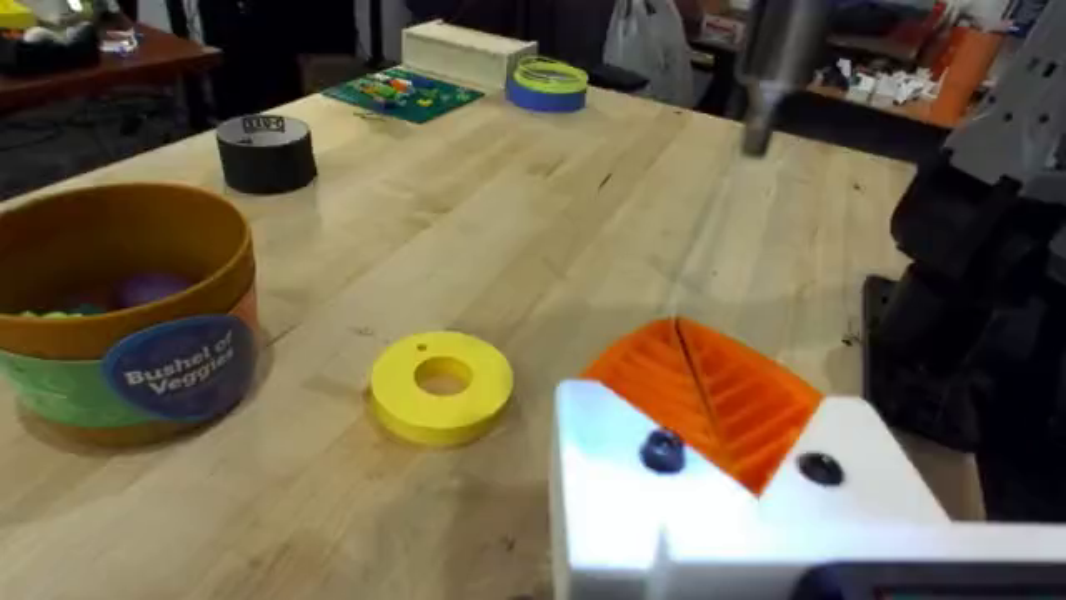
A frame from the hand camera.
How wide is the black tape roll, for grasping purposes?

~8.3cm.

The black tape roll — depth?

~57.0cm.

